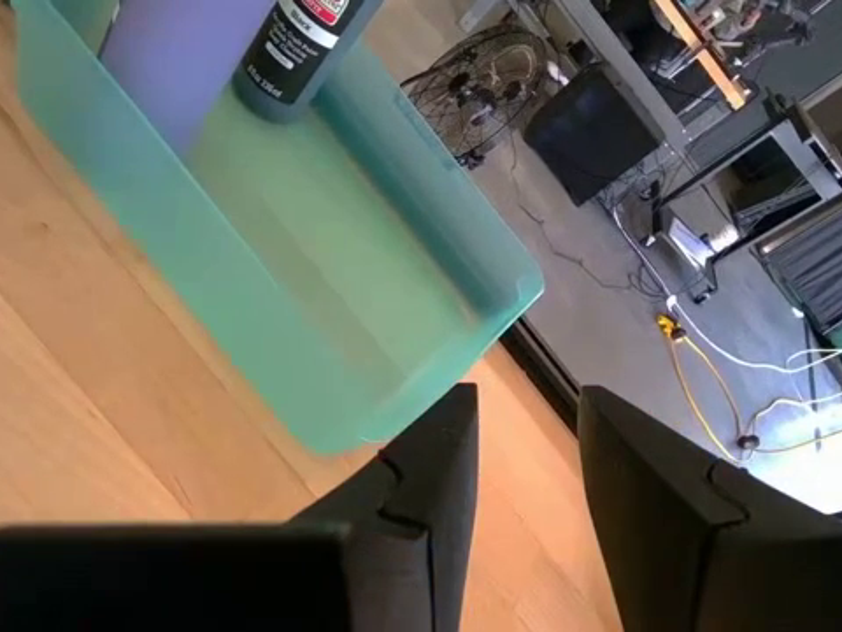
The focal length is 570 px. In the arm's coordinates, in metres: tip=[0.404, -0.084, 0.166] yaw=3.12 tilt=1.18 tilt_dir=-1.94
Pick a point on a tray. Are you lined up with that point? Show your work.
Tray: pixel (330, 244)
Where the gripper would land, going straight down: (205, 597)
Error right in the image ≈ 0.015 m
Error up in the image ≈ 0.205 m
Image right, in the arm's axes = (cos(yaw), sin(yaw)) = (cos(3.12), sin(3.12)) = (-1.000, 0.022)
Image up, in the arm's axes = (-sin(yaw), cos(yaw)) = (-0.022, -1.000)
Move = error right × image right + error up × image up = 0.015 × (-1.000, 0.022) + 0.205 × (-0.022, -1.000) = (-0.020, -0.205) m
Target = tip + move = (0.404, -0.084) + (-0.020, -0.205) = (0.384, -0.289) m
Length of the move = √((-0.020)² + (-0.205)²) = 0.206 m
Lined up (within 0.02 m)? 0.206 ≥ 0.02, so no
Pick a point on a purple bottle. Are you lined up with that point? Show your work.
Purple bottle: pixel (178, 41)
Where the gripper would land, going straight down: (205, 597)
Error right in the image ≈ -0.097 m
Error up in the image ≈ 0.176 m
Image right, in the arm's axes = (cos(yaw), sin(yaw)) = (cos(3.12), sin(3.12)) = (-1.000, 0.022)
Image up, in the arm's axes = (-sin(yaw), cos(yaw)) = (-0.022, -1.000)
Move = error right × image right + error up × image up = -0.097 × (-1.000, 0.022) + 0.176 × (-0.022, -1.000) = (0.093, -0.178) m
Target = tip + move = (0.404, -0.084) + (0.093, -0.178) = (0.497, -0.262) m
Length of the move = √(0.093² + (-0.178)²) = 0.201 m
Lined up (within 0.02 m)? 0.201 ≥ 0.02, so no
